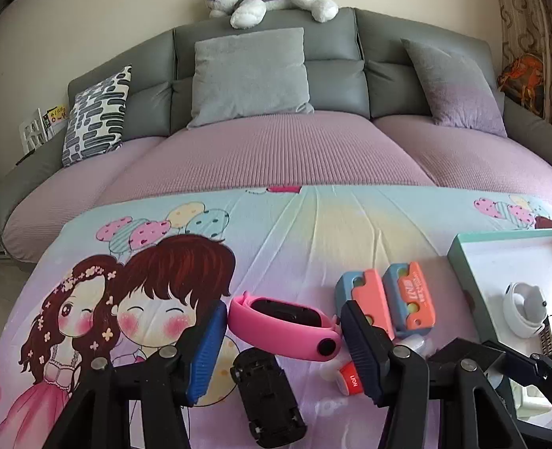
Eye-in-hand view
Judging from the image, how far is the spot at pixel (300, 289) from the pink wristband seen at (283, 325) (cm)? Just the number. 12.0
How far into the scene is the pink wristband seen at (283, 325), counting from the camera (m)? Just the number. 0.096
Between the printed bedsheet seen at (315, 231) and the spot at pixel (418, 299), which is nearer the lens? spot at pixel (418, 299)
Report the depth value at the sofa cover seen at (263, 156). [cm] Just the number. 46.9
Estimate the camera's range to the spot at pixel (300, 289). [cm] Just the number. 21.3
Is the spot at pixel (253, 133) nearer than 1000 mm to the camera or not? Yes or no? Yes
